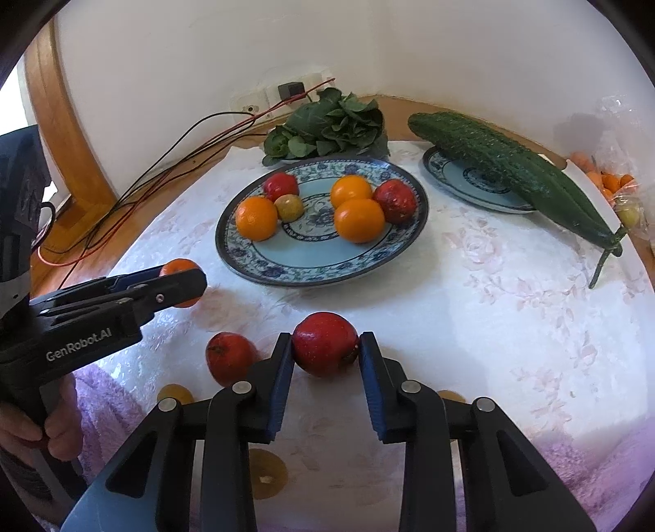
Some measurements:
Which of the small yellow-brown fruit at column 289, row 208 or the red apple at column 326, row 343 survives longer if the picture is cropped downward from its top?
the red apple
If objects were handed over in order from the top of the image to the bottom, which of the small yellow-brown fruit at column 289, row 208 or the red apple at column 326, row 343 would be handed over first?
the small yellow-brown fruit
